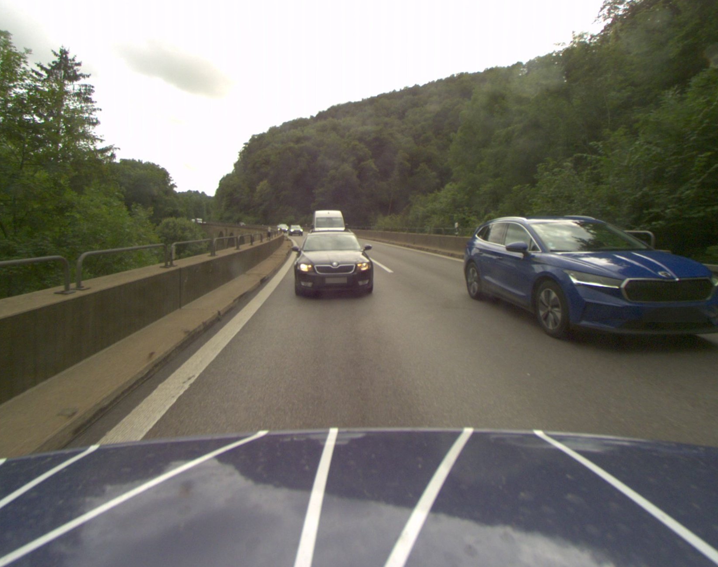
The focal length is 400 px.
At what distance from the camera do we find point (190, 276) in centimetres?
708

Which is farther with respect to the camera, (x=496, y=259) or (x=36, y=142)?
(x=36, y=142)

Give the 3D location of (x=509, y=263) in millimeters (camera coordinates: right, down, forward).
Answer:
(2509, -378, 6907)

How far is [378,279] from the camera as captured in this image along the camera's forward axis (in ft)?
39.7

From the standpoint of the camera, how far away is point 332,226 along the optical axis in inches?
967

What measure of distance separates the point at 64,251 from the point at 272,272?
26.3 feet

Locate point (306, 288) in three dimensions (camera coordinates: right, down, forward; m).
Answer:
(-1.13, 0.07, 8.36)

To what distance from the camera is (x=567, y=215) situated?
14.5 m

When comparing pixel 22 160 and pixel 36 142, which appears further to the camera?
pixel 22 160

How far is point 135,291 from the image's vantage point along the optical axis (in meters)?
5.23

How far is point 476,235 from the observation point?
8.31 meters

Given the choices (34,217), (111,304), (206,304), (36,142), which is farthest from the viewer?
(34,217)

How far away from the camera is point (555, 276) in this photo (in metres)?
6.51

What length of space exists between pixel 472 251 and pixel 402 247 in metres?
18.6

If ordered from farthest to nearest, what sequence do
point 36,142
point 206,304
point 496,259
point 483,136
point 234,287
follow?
point 483,136
point 36,142
point 234,287
point 206,304
point 496,259

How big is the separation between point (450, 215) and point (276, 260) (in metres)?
24.1

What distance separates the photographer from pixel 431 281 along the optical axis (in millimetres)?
11645

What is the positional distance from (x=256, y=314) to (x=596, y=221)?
11747mm

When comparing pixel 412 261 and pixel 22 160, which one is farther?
pixel 412 261

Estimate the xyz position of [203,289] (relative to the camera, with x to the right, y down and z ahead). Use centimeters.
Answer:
(-314, 10, 790)

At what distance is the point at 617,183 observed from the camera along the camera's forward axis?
13.9 meters

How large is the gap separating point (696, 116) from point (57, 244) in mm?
20372

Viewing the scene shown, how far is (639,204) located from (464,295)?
22.3 ft
